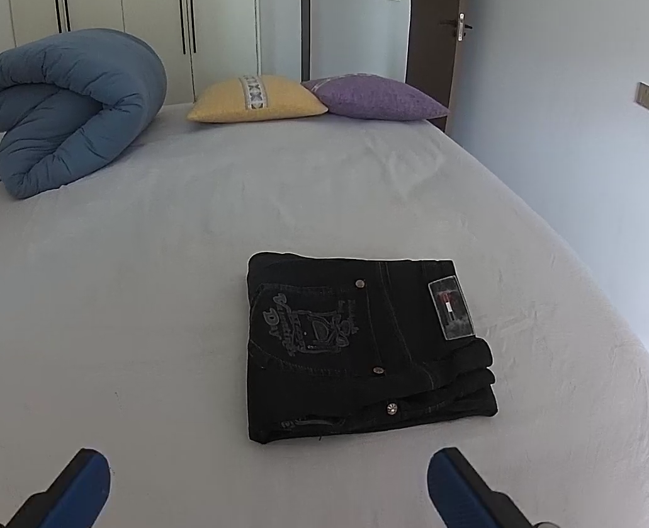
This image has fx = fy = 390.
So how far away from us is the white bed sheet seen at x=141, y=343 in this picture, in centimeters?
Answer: About 47.3 cm.
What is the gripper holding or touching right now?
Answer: The gripper isn't holding anything; its jaws are open and empty.
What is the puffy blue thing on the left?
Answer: It's a rolled-up duvet.
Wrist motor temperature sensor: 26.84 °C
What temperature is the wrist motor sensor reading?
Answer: The wrist motor temperature sensor reads 26.84 °C.
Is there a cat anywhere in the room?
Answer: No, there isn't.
